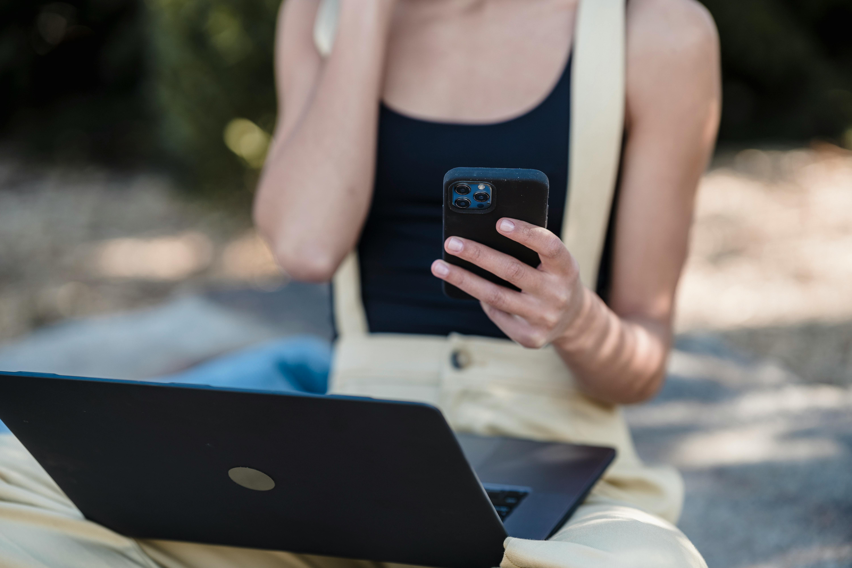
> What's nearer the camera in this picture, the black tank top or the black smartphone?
The black smartphone.
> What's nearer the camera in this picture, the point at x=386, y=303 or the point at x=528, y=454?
The point at x=528, y=454.
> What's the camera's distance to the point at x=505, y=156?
99.1 centimetres.
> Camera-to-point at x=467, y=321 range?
102.4 centimetres.
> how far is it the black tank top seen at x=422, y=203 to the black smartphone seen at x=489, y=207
24.7 centimetres.
